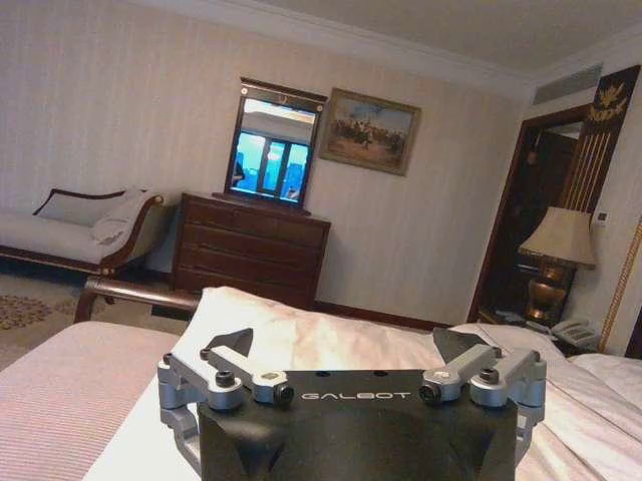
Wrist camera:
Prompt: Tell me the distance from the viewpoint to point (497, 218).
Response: around 349cm

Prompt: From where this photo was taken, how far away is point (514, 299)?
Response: around 327cm

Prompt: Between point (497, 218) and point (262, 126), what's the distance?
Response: around 219cm

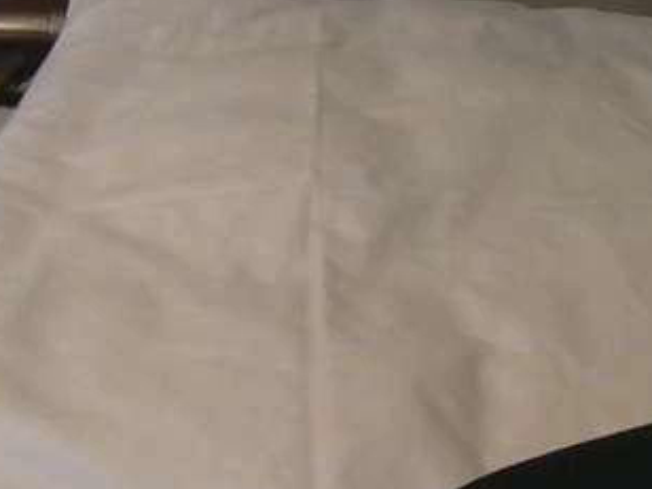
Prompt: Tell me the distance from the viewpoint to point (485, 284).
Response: around 55cm

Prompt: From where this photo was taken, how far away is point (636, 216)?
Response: around 65cm

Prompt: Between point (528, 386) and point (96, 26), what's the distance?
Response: around 86cm

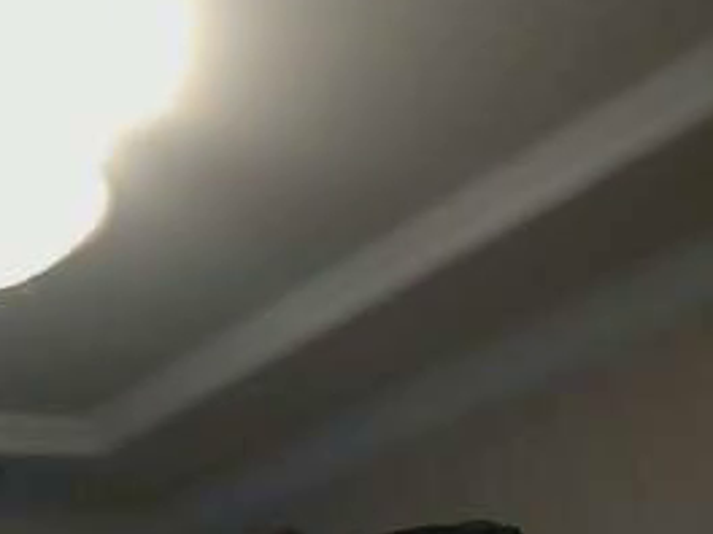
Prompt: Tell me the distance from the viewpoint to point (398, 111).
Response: around 274cm

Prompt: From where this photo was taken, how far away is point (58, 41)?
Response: around 221cm

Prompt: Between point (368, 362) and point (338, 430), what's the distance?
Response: around 75cm

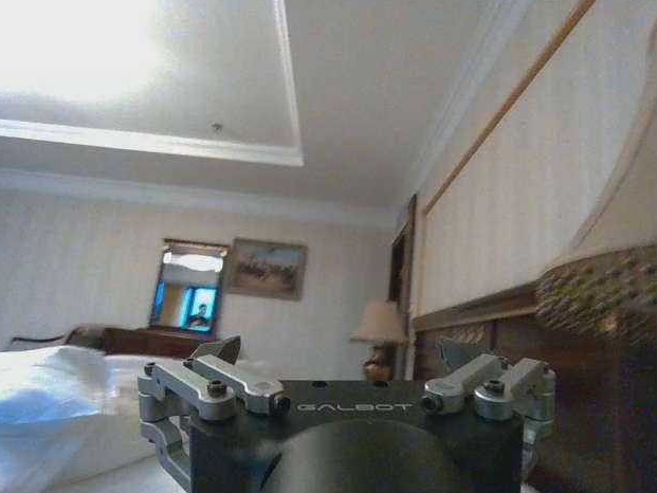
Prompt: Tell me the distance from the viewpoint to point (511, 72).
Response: around 167cm

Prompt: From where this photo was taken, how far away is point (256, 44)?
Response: around 238cm

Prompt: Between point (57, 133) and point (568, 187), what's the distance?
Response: around 401cm

